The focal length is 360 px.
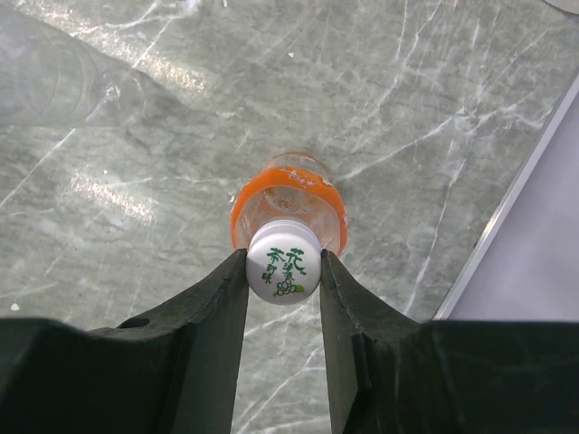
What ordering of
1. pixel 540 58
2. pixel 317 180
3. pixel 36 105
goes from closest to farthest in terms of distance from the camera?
pixel 317 180
pixel 36 105
pixel 540 58

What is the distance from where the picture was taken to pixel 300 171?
7.43 inches

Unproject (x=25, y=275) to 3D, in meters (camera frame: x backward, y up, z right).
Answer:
(-0.372, -0.064, -0.286)

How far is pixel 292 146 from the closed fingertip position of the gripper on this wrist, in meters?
0.226

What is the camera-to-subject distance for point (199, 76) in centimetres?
34.1

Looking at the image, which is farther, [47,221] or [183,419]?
[47,221]

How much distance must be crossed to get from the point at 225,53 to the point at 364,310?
321mm

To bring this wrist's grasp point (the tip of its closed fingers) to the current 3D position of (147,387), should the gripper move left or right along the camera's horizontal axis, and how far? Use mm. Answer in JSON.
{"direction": "left", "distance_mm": 19}

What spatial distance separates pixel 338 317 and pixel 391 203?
0.306m

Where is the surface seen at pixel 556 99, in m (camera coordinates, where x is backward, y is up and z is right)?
(-0.361, 0.118, 0.268)

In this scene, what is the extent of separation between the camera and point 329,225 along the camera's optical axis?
0.609ft

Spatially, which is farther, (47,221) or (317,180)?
(47,221)

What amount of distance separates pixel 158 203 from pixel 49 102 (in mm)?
136

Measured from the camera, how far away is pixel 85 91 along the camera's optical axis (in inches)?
13.32

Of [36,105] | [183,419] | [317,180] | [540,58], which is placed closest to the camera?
[183,419]

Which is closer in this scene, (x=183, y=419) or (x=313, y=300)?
(x=183, y=419)

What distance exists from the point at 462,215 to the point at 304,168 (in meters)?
0.249

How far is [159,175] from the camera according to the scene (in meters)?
0.358

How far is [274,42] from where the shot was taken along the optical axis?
13.30 inches

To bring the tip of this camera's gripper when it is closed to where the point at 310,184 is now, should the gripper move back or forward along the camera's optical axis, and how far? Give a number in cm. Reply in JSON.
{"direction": "forward", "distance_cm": 3.5}

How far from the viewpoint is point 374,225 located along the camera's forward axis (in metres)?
0.379

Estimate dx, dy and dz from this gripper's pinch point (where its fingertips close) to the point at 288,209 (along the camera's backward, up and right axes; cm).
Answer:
(-2.7, 2.1, 0.1)

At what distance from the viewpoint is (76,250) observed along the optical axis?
36.9 cm

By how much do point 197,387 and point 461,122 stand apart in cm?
36.7

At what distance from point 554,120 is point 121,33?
1.445 feet

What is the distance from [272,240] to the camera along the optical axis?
0.139 meters

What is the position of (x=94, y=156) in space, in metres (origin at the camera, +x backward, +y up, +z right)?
(-0.351, 0.058, -0.201)
